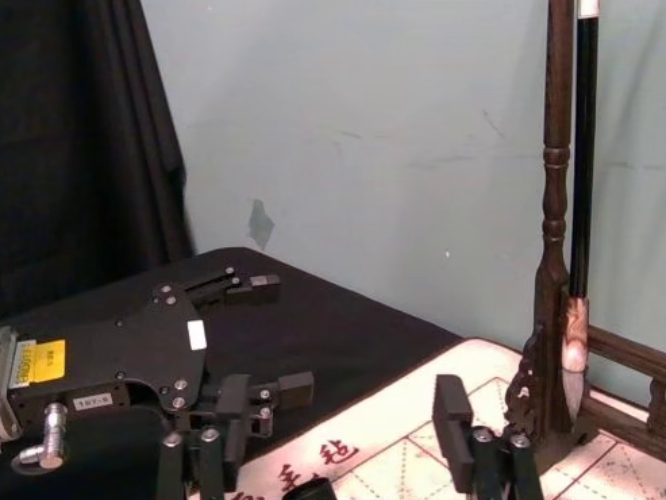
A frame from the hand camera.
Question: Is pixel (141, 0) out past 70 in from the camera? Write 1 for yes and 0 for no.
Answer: 0

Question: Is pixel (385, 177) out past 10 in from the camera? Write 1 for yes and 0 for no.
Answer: 1

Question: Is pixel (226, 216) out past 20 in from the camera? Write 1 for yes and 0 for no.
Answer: 1

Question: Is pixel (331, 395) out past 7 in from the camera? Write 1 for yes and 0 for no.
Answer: 1

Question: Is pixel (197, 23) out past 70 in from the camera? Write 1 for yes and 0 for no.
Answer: 0

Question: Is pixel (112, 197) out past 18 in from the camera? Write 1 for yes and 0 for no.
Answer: 1

